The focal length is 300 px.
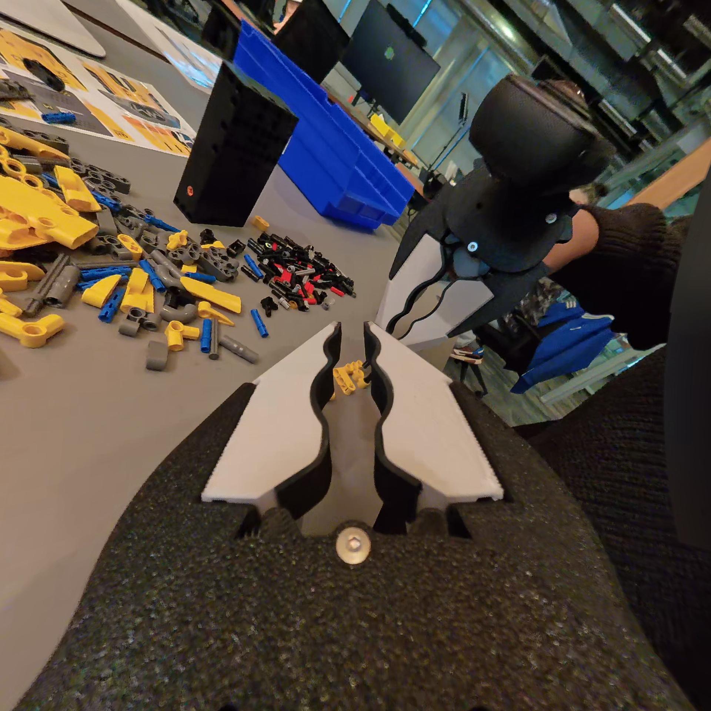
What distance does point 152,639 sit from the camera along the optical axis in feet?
0.136

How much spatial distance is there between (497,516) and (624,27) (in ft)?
16.936

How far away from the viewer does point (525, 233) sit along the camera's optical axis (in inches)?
7.06

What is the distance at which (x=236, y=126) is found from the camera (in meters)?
0.201

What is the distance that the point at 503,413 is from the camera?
2546 millimetres

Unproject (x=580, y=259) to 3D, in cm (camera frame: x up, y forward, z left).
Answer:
(7.8, 24.0, -18.1)

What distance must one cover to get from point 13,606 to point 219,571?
90mm

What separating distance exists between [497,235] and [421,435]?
0.161m

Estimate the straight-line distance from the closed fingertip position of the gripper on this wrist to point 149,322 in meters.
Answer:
0.109

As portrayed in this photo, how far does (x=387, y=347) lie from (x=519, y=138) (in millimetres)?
90

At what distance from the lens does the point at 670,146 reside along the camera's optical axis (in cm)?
299.2

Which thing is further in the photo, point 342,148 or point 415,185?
point 415,185

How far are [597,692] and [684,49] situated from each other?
5.112 m

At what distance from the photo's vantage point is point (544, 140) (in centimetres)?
10.5

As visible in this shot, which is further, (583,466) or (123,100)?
(123,100)

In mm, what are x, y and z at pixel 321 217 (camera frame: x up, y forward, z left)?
(205, 445, 50)

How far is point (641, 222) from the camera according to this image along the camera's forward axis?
0.223 meters

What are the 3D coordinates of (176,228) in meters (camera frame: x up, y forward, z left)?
(0.096, 0.226, 0.135)

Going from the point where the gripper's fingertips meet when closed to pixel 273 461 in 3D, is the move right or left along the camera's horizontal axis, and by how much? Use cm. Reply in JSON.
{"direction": "left", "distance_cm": 2.0}

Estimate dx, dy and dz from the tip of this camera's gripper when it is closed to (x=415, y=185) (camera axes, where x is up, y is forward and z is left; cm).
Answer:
(90.2, 145.7, -32.5)

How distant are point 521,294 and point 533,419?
3.266 metres

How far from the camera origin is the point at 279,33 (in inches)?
59.59

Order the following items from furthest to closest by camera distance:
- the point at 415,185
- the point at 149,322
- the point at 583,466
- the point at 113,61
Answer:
the point at 415,185, the point at 113,61, the point at 583,466, the point at 149,322

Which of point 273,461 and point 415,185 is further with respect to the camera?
point 415,185

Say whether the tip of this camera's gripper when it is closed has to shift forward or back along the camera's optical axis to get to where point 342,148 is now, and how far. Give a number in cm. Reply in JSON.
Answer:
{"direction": "forward", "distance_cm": 24.1}

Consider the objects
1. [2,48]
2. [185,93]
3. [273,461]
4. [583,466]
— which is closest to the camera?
[273,461]

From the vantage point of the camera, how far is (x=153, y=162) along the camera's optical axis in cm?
25.7
